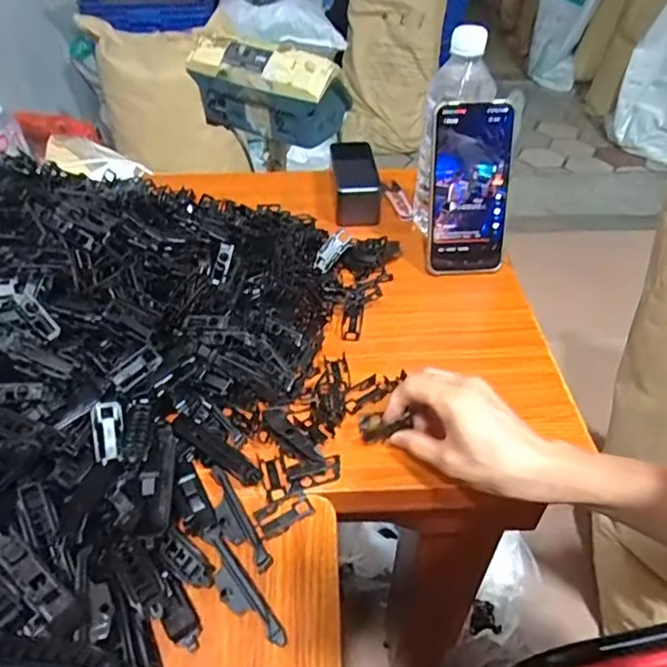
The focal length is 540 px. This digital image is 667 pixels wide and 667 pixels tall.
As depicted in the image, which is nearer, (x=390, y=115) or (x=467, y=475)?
(x=467, y=475)

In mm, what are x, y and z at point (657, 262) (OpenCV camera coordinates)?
(425, -93, 705)

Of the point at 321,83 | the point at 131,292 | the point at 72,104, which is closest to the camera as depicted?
the point at 131,292

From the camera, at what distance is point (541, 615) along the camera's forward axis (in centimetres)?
83.9

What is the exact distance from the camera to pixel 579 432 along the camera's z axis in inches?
16.59

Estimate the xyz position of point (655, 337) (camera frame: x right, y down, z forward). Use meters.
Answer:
(0.420, 0.006, 0.703)

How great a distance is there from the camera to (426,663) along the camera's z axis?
2.651ft

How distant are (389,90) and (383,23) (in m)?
0.227

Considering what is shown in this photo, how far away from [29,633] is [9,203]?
29.6 centimetres

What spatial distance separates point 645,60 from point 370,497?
210.6cm

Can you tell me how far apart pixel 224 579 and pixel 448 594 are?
1.998ft

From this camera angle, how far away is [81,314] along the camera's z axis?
1.310ft

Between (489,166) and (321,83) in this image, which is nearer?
(489,166)

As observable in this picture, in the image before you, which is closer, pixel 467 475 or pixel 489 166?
pixel 467 475

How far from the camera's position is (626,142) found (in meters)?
2.098

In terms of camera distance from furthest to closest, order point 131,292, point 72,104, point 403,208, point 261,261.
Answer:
point 72,104
point 403,208
point 261,261
point 131,292

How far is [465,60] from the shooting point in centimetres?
50.6

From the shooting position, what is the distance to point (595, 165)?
1.999m

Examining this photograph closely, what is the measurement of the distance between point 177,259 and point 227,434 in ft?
0.513

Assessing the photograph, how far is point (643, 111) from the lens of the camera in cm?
201.0

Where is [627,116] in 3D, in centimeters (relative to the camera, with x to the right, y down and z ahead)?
(112.5, -83.0, 206.0)

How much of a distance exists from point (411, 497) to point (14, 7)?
2.114 metres

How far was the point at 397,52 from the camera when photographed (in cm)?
202.7
